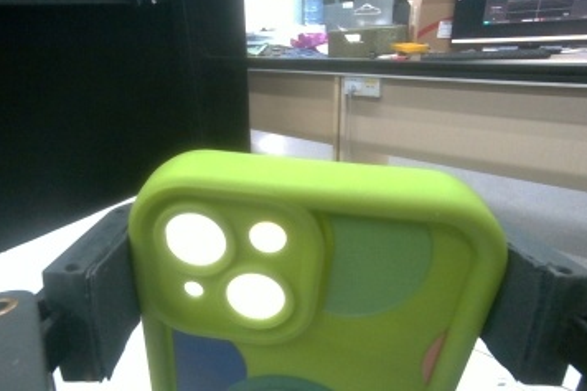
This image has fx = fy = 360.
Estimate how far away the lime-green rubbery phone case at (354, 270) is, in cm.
7.7
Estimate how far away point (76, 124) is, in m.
1.16
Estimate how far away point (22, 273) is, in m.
0.45
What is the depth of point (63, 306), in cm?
6.6
